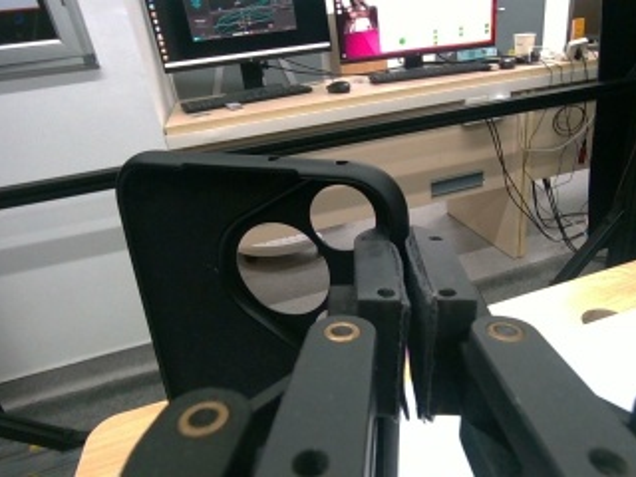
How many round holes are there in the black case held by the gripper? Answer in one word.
Two
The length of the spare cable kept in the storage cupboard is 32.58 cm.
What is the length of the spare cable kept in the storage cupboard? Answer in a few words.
32.58 cm
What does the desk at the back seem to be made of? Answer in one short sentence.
It seems to be made of light-coloured wood.
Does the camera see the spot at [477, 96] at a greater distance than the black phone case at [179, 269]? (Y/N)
Y
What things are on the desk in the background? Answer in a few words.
Monitors, keyboards, a mouse, a cup and cables
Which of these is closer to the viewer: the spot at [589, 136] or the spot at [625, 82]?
The spot at [625, 82]
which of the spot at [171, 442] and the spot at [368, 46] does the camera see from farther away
The spot at [368, 46]
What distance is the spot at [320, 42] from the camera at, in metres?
Approx. 1.60 metres
